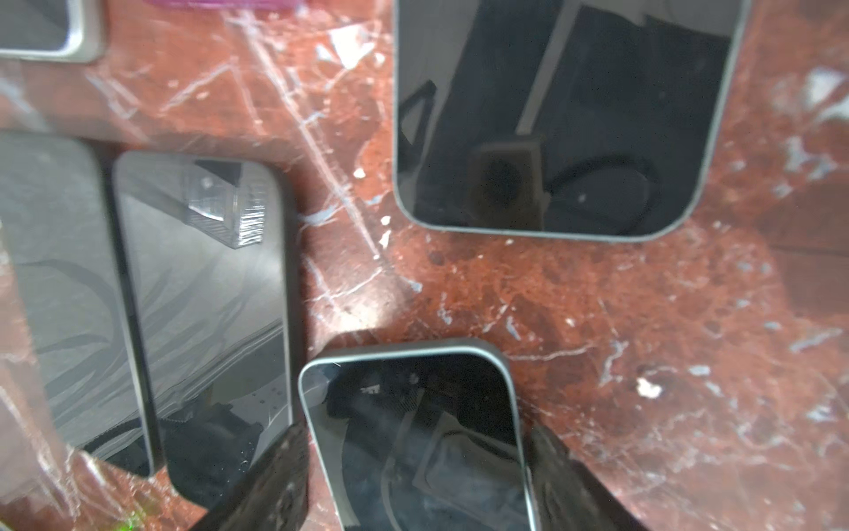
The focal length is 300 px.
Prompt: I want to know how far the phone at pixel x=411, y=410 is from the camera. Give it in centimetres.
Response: 9.6 centimeters

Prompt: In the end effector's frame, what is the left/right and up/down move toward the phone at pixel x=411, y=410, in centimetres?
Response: Right by 0.0 centimeters; up by 0.6 centimeters

